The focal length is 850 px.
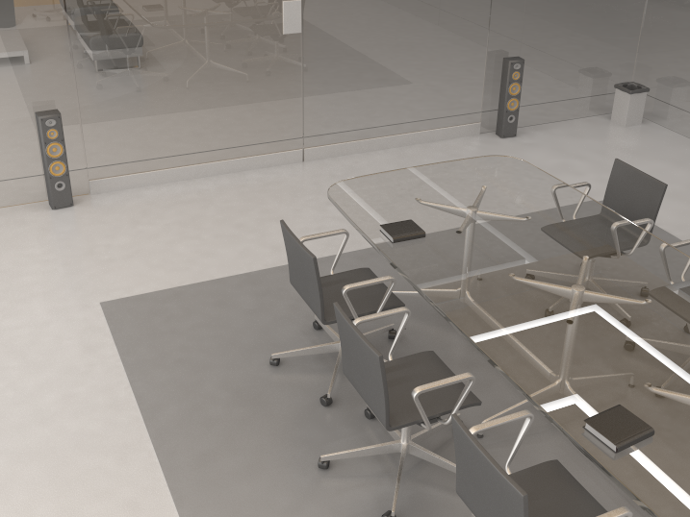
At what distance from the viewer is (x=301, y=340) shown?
4.73 metres

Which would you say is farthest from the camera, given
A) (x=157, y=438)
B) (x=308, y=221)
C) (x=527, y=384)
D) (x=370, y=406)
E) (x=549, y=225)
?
(x=308, y=221)

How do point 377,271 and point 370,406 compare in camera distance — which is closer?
point 370,406

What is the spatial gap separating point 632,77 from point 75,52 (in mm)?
5153

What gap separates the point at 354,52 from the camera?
22.1 ft

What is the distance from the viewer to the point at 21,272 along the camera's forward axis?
5.35 meters

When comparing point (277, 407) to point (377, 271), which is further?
point (377, 271)

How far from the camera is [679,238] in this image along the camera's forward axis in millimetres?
5894

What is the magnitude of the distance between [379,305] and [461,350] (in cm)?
75

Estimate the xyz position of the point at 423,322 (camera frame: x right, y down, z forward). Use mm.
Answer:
(453, 366, 4911)

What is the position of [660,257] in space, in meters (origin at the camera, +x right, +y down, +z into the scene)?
(1.53, -0.01, 4.13)

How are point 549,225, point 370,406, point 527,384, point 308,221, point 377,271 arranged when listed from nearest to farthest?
1. point 527,384
2. point 370,406
3. point 549,225
4. point 377,271
5. point 308,221

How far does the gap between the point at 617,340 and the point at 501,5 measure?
4409 mm

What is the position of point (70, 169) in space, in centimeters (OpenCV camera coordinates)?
(-201, -65, 624)

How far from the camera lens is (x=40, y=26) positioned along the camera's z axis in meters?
5.70

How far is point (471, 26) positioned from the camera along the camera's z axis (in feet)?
23.3

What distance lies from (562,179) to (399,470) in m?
3.75

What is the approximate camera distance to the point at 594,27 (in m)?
7.65

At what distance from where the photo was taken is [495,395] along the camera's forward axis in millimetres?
4333

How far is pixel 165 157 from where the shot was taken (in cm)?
649

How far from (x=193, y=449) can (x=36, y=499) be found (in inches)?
27.3

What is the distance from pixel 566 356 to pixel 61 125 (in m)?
4.00

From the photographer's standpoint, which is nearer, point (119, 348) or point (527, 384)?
point (527, 384)
